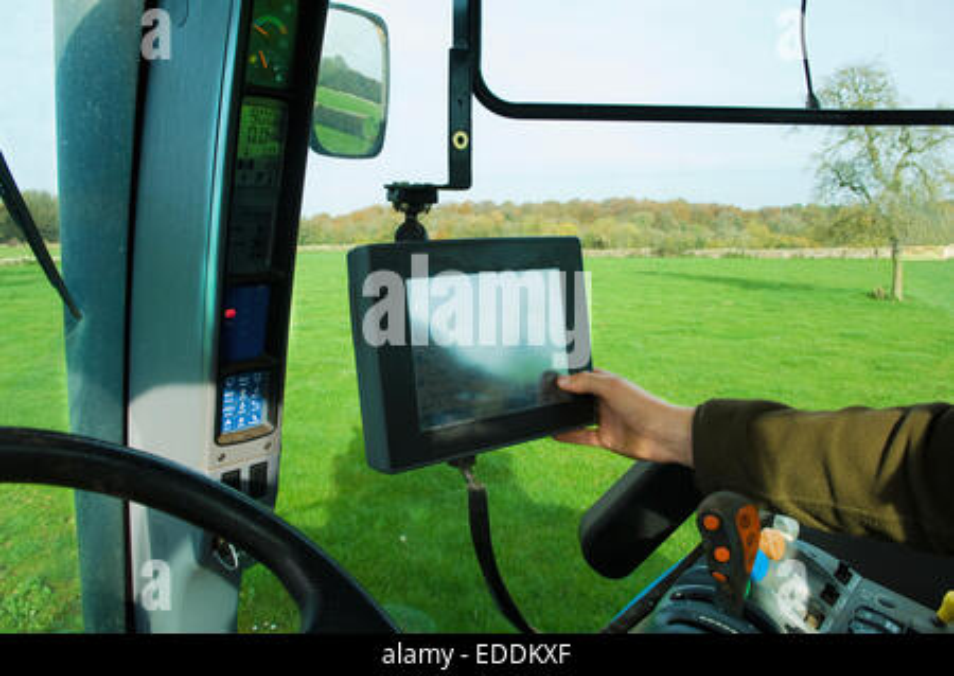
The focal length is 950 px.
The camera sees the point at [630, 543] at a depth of 1.32m.
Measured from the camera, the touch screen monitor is 1.06m away.
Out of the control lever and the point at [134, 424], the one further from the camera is the point at [134, 424].
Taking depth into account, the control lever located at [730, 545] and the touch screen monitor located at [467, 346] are 0.37m apart.
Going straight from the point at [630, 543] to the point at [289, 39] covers 0.81m.
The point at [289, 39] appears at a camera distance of 1.22m.
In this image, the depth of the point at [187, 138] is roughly 1.22m.
